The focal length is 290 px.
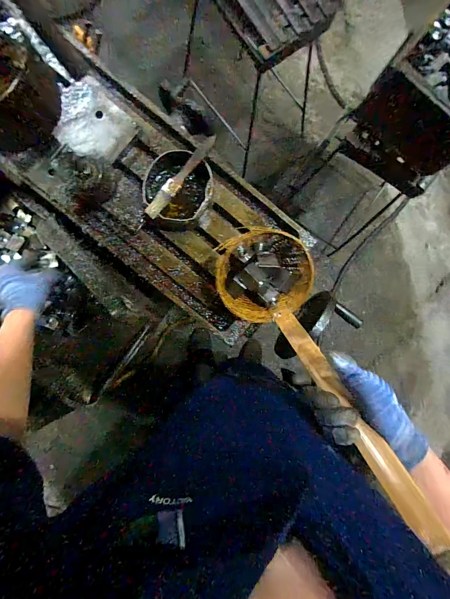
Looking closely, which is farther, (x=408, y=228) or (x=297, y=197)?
(x=408, y=228)

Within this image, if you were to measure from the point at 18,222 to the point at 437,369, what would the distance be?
189.2cm

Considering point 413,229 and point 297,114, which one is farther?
point 413,229

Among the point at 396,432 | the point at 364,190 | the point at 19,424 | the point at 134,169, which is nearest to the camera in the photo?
the point at 396,432

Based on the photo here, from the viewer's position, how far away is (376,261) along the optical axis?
4.566ft

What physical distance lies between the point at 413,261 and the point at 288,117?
3.301 feet

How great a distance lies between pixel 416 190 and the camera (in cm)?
77.1

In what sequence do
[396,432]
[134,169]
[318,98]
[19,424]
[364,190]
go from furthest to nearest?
[318,98], [364,190], [134,169], [19,424], [396,432]

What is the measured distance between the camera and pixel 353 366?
0.302m

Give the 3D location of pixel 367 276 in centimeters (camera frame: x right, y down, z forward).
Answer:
(71.4, -11.8, 143.2)

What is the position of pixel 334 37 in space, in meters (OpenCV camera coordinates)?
(0.579, -1.391, 1.513)

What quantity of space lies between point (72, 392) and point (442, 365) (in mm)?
1762

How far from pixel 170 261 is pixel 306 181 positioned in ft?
3.385

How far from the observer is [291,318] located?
1.393ft

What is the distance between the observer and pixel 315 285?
4.691 feet

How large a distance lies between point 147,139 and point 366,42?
1.664 meters

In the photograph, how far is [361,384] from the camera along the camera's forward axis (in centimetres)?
30.0

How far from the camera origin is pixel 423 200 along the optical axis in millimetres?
1440

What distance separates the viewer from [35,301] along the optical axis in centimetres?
42.4

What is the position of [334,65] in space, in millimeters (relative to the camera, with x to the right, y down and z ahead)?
(584, -1249, 1520)

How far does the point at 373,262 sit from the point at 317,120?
0.742 metres

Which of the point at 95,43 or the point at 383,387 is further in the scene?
the point at 95,43

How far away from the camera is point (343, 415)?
0.310m
